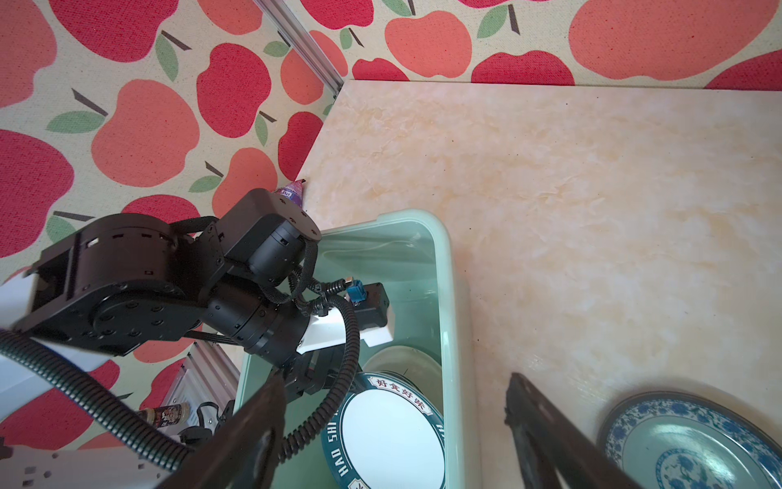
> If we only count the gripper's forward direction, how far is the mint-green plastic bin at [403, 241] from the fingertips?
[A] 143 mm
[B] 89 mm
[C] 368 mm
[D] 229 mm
D
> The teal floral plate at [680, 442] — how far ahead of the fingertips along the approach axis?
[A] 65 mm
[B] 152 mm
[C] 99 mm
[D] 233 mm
C
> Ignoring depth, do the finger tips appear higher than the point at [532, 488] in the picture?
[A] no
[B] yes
B
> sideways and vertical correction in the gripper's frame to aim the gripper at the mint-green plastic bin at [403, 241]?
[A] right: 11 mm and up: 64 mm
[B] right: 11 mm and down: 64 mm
B
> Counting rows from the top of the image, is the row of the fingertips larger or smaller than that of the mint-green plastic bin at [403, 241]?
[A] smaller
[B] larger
B
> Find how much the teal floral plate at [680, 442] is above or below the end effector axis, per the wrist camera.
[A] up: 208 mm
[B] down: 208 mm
B
